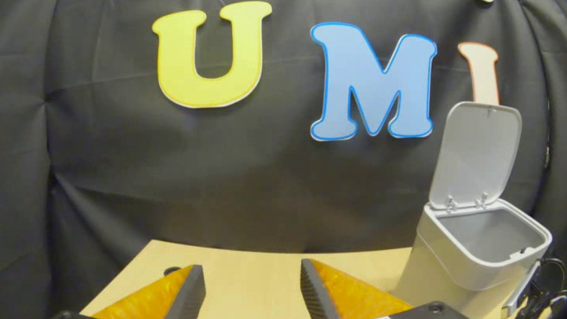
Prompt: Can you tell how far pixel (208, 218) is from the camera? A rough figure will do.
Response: about 27 inches

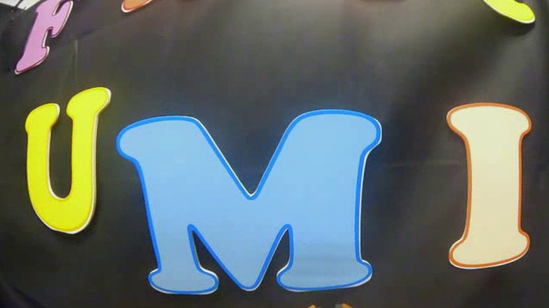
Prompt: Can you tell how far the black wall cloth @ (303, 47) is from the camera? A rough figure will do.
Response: about 13 inches

